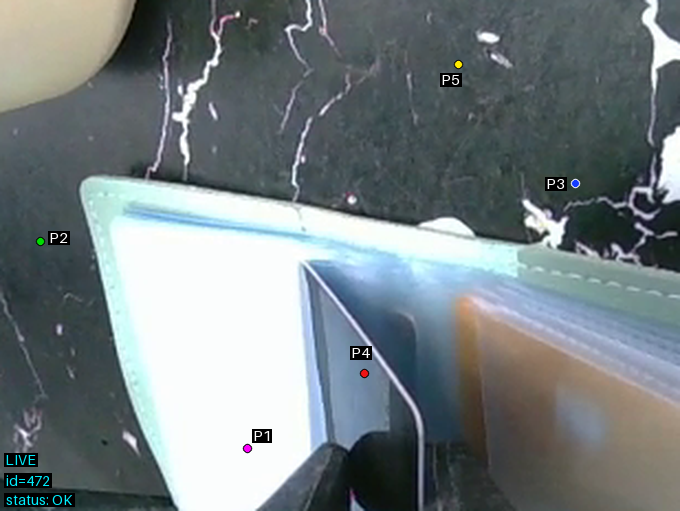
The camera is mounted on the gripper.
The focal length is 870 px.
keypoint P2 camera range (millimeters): 221
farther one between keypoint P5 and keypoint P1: keypoint P1
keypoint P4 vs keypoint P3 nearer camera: keypoint P3
